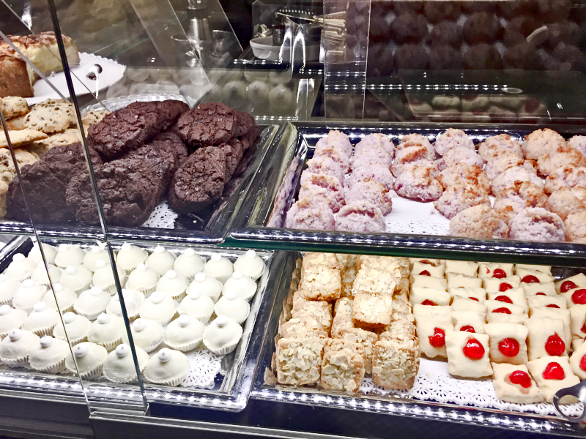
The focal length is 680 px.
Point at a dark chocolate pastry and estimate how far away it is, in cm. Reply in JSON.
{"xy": [116, 193], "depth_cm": 58.7}
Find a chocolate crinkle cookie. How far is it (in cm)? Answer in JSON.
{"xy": [132, 126], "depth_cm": 68.0}
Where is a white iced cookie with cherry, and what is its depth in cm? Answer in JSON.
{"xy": [515, 384], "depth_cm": 59.1}
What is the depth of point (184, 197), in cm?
63.6
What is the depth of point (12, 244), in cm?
79.5
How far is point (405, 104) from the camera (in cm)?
88.1
